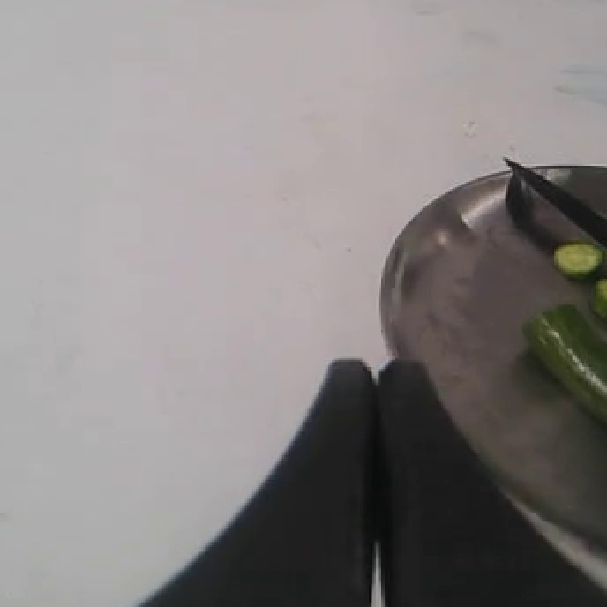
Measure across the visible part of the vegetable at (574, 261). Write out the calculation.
Physical span ≈ 2.2 cm
Edges: (554, 261), (602, 261)
Apparent span = 602 - 554 = 48 px
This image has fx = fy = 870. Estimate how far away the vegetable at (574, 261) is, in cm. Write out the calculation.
Depth = focal length · physical span / apparent span = 870 · 2.2 / 48 = 39.9 cm
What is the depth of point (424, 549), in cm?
7.3
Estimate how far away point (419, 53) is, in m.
0.64
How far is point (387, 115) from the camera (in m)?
0.55
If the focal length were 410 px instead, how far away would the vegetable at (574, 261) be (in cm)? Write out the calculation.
Depth = focal length · physical span / apparent span = 410 · 2.2 / 48 = 18.8 cm
